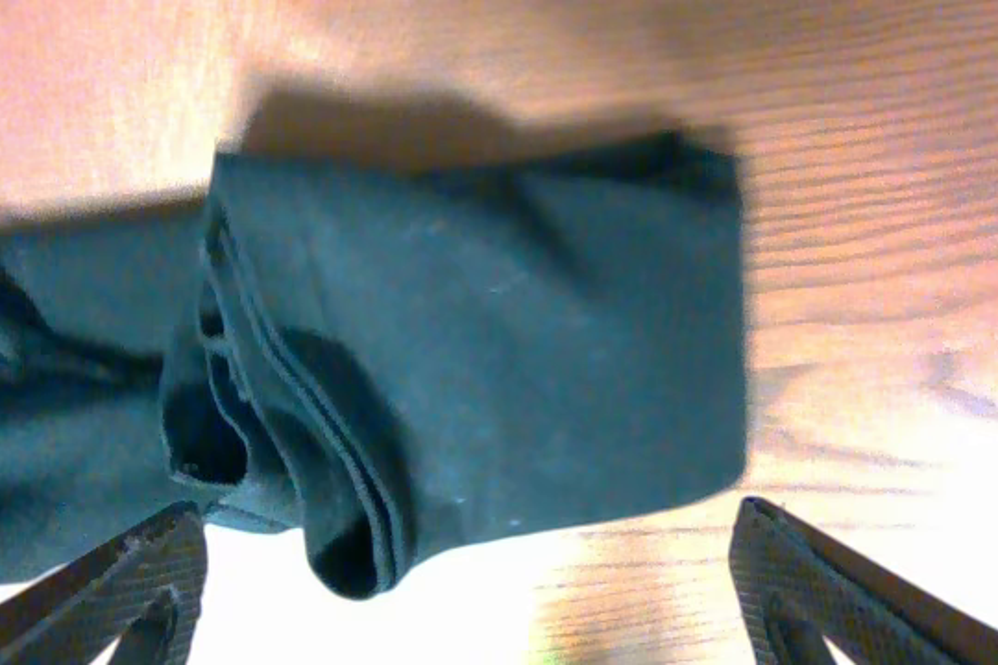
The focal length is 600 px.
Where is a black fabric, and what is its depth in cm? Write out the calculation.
Location: (422, 359)
Opposite edges: (296, 161), (317, 572)
Span in the image = √((317 - 296)² + (572 - 161)²) = 412 px
Real span ≈ 11.9 cm
Distance = focal length × real span / span in the image = 600 × 11.9 / 412 = 17.3 cm
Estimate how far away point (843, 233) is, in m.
0.210
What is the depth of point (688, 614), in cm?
26.8
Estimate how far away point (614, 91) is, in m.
0.191
